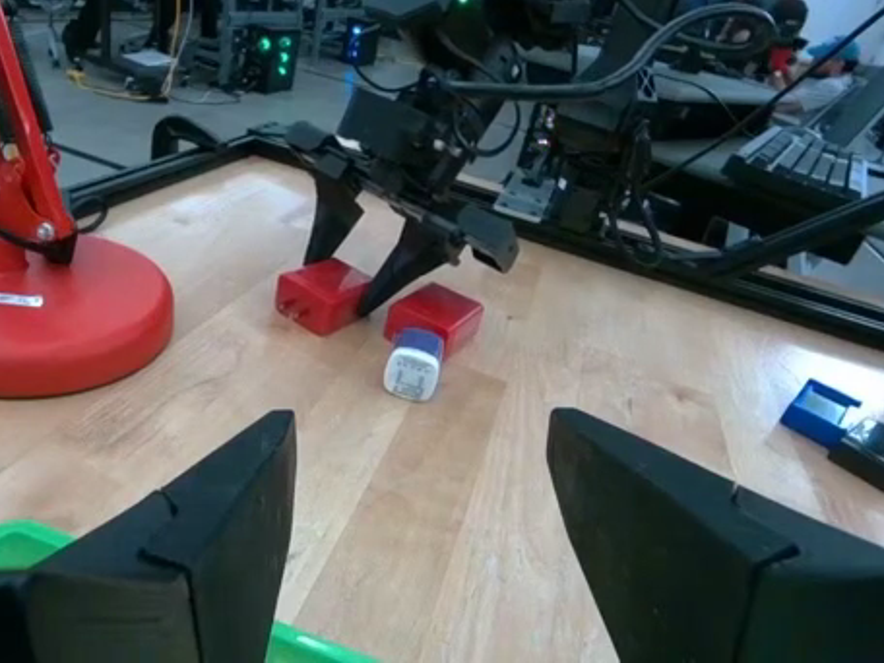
**Question:** Seen from the camera, would moving leftward make the gripper's sideways miss of the blue block @ (815,417) worse?
1. yes
2. no
**Answer:** 1.

**Question:** Which way in the image would the red plug block @ (320,291) need to slide to cover the blue block @ (815,417), right or left?
1. right
2. left
**Answer:** 1.

**Question:** Scanning the photo from top to bottom, do you reach the red plug block @ (320,291) after the blue block @ (815,417)?
1. no
2. yes
**Answer:** 1.

**Question:** Which side of the frame, right or left, holds the green tray @ (22,539)?
1. right
2. left
**Answer:** 2.

